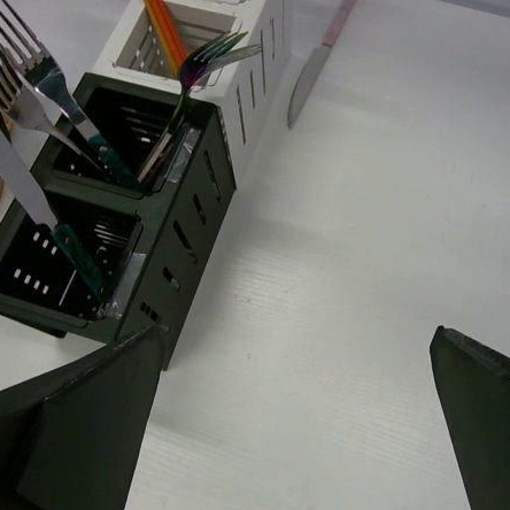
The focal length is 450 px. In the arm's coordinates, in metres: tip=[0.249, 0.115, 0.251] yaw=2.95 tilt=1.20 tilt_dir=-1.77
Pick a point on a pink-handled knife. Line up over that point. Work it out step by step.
Pink-handled knife: at (310, 69)
Spot straight below the gripper: (294, 399)
Error right in the picture ≈ 0.018 m
Error up in the picture ≈ 0.354 m
Picture right, in the arm's axes = (cos(yaw), sin(yaw)) = (cos(2.95), sin(2.95)) = (-0.982, 0.190)
Picture up, in the arm's axes = (-sin(yaw), cos(yaw)) = (-0.190, -0.982)
Move = error right × picture right + error up × picture up = 0.018 × (-0.982, 0.190) + 0.354 × (-0.190, -0.982) = (-0.085, -0.344) m
New position = tip + move = (0.249, 0.115) + (-0.085, -0.344) = (0.164, -0.229) m
Distance to move = √((-0.085)² + (-0.344)²) = 0.354 m
Lined up before the move (within 0.02 m)? 0.354 ≥ 0.02, so no
